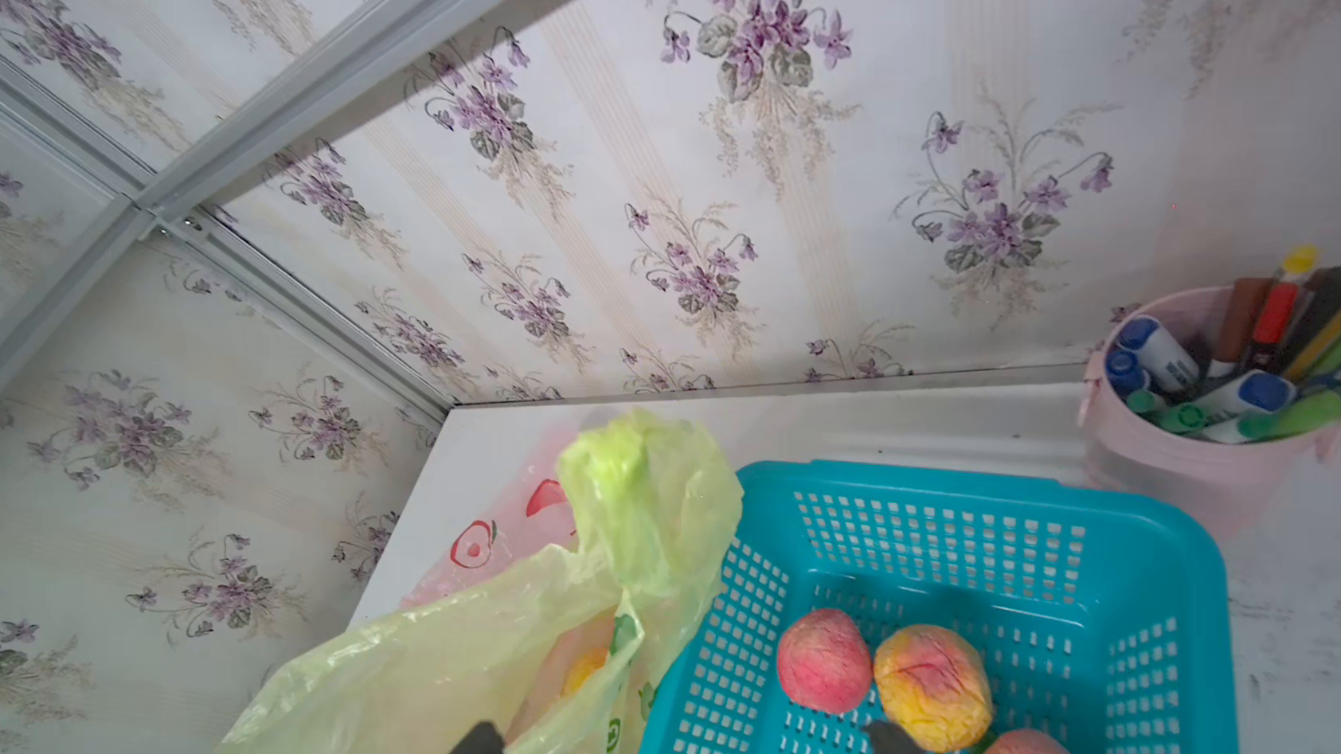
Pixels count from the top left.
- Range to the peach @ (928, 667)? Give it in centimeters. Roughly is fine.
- about 32 cm
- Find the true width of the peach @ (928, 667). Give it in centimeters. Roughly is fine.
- about 6 cm
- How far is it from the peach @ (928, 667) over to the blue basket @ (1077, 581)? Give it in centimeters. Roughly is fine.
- about 10 cm
